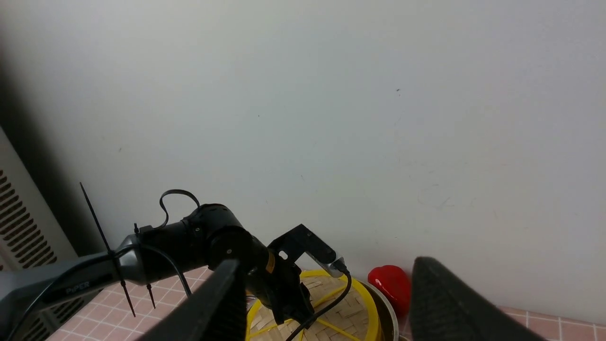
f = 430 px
How far off is the spot at pixel (348, 247) from the lid at (350, 308) in inches? Just the number. Answer: 7.1
how far away is the spot at pixel (396, 120) from the spot at pixel (37, 82)
(Unit: inches) Just the number. Answer: 35.1
The lid at (350, 308) or the spot at pixel (504, 323): which one is nearer the camera? Answer: spot at pixel (504, 323)
What's the distance from my viewpoint to the spot at pixel (402, 117) in inches? Just the number. Answer: 26.1
